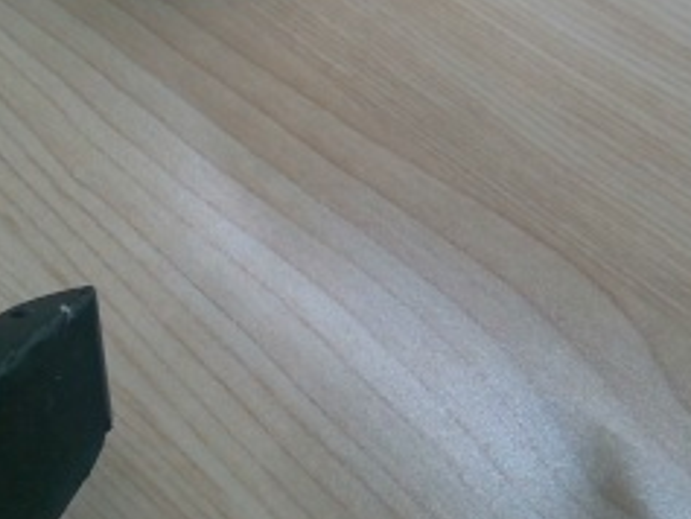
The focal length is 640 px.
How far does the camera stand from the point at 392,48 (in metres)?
0.17

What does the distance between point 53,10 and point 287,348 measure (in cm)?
13.4

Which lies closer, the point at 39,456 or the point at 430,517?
the point at 39,456

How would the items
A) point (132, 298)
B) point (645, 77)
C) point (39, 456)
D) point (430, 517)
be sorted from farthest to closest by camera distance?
point (645, 77)
point (132, 298)
point (430, 517)
point (39, 456)

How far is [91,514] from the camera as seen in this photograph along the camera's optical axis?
0.12 m

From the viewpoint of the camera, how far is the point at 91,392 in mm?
85

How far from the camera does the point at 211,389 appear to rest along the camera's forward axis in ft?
0.43

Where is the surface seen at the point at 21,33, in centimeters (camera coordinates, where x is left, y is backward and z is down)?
(9.5, -18.8, -6.7)

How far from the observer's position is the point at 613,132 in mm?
155

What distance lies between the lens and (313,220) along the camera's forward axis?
14.9 centimetres

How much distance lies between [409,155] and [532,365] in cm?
5.9

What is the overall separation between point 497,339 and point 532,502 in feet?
0.11

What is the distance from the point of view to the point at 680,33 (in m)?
0.17

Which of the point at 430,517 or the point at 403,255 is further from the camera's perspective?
the point at 403,255

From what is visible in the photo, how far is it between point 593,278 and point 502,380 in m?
0.03

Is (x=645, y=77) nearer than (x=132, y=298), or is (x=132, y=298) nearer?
(x=132, y=298)

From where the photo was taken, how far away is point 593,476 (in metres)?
0.12

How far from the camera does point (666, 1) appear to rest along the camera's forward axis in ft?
0.58

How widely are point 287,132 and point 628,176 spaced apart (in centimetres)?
8.4

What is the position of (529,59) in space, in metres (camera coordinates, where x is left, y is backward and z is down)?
(-0.049, -0.169, -0.053)

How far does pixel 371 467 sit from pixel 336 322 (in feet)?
0.10

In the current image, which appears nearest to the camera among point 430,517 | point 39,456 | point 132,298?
point 39,456

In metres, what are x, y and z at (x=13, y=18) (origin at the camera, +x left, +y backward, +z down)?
(0.100, -0.192, -0.072)
